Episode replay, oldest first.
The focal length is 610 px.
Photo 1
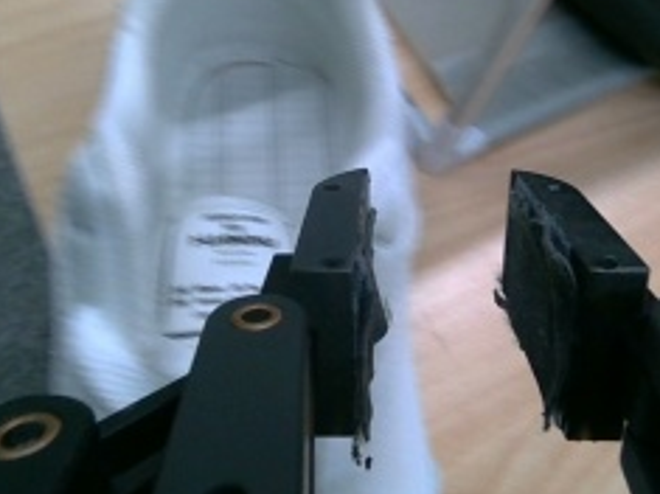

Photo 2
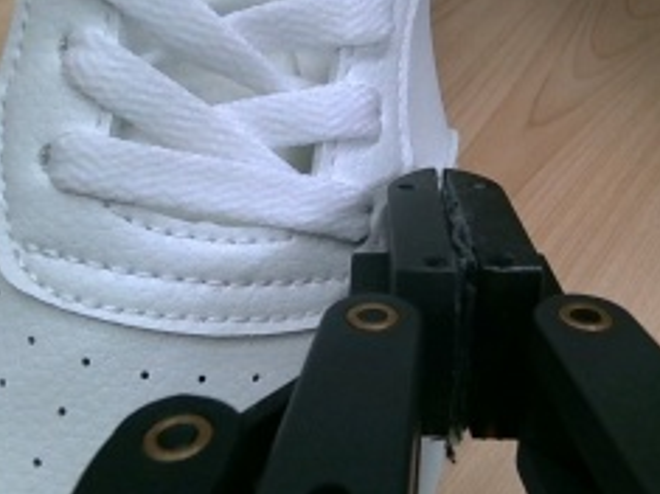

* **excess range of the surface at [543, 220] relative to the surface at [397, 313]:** 11.1cm
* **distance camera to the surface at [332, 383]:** 6.3cm
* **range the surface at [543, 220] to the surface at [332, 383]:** 14.0cm
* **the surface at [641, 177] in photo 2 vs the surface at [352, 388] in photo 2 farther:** The surface at [641, 177] in photo 2
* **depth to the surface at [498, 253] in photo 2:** 8.1cm
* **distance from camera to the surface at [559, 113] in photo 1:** 26.4cm
